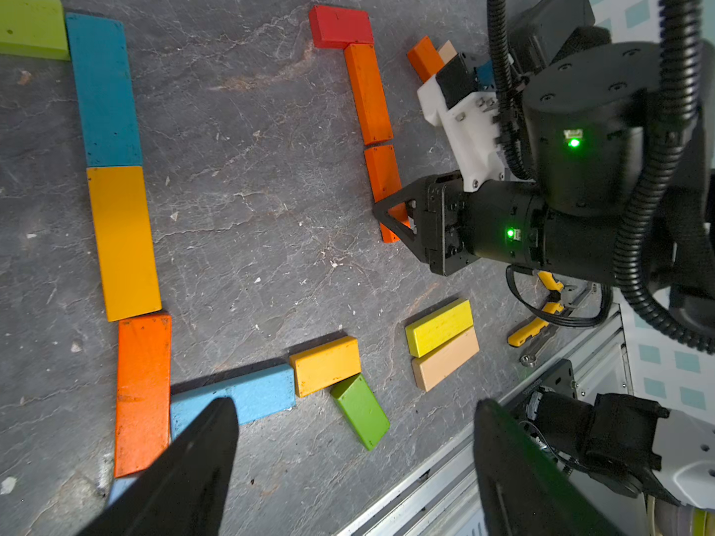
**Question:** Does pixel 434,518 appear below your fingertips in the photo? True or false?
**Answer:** True.

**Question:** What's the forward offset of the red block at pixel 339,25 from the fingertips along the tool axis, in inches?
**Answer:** Along the tool axis, the red block at pixel 339,25 sits beyond the tool tip by 11.6 in.

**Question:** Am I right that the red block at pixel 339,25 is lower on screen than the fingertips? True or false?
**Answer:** False.

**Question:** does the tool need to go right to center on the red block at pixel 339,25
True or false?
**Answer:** false

